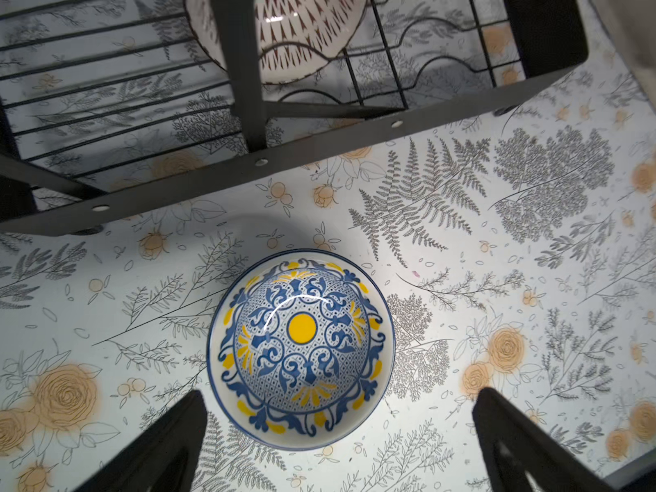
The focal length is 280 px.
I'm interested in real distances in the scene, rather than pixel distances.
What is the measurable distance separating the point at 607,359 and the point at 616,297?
6.1 cm

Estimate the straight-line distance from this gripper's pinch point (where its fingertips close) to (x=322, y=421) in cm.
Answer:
11.4

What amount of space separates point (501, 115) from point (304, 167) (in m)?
0.200

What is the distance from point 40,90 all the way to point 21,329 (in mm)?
163

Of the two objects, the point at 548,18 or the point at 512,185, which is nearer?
the point at 548,18

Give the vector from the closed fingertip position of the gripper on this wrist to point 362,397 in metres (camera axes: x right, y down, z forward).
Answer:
(0.021, 0.049, 0.097)

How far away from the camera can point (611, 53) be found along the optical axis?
286 millimetres

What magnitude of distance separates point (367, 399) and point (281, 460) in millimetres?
100

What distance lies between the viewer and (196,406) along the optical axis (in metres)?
0.100

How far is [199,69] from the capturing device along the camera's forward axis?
0.226 metres

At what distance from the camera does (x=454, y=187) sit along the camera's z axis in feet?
0.840

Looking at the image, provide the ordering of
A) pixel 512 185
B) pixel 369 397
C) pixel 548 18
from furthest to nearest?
pixel 512 185, pixel 548 18, pixel 369 397

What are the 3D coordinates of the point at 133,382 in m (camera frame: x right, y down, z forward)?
(-0.146, 0.096, 0.214)

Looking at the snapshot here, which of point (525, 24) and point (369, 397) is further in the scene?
point (525, 24)

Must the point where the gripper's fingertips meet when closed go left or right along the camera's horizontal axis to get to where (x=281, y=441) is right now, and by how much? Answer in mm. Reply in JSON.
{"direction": "left", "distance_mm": 33}

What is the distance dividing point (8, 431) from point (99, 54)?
0.864 feet

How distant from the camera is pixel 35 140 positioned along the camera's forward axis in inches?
8.25

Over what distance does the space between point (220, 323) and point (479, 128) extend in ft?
0.904

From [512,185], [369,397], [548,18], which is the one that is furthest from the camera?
[512,185]

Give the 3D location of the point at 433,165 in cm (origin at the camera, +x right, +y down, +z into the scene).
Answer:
(9.8, -7.0, 25.4)

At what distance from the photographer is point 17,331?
0.205 meters

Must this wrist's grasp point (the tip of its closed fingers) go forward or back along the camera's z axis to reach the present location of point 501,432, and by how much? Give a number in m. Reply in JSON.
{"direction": "back", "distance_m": 0.021}

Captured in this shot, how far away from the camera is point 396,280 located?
9.66 inches

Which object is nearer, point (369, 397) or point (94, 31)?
point (369, 397)

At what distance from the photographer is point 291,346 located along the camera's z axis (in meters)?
0.221

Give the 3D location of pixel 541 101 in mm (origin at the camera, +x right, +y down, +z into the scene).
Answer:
(217, -137, 272)

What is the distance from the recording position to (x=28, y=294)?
20.7cm
